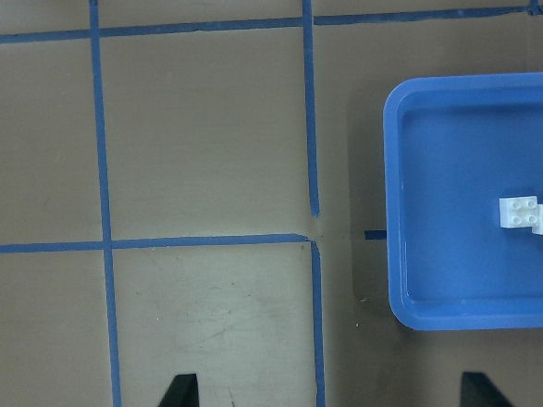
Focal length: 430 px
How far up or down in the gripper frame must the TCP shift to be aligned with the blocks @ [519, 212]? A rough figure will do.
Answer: up by 4 cm
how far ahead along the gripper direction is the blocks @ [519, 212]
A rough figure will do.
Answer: around 30 cm
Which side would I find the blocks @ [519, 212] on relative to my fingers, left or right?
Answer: right
